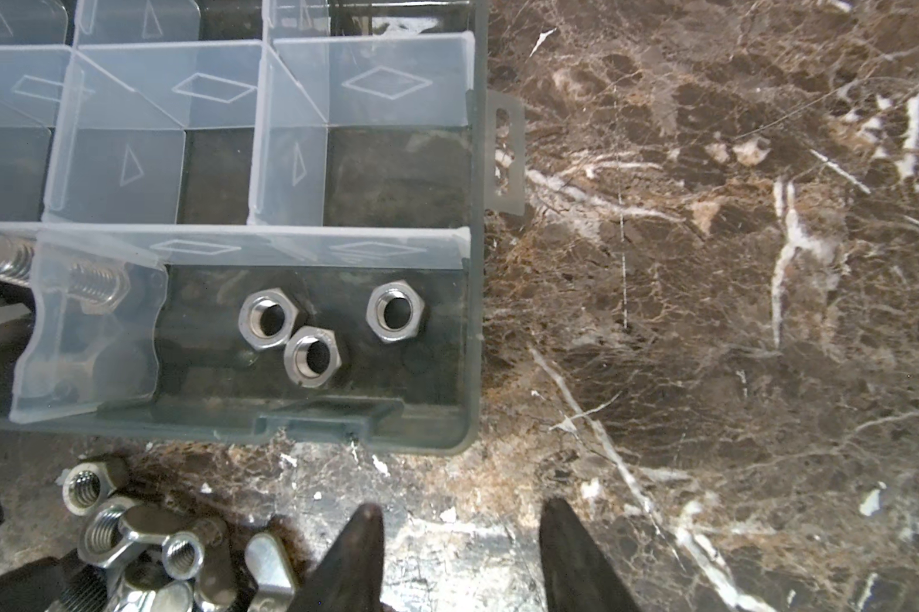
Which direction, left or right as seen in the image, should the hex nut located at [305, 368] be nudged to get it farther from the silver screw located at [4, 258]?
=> Right.
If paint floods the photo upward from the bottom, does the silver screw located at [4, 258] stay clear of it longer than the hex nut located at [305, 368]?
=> Yes.
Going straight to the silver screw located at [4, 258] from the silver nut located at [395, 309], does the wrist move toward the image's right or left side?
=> Left.
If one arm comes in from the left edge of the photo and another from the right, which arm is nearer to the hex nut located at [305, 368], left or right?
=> Left.
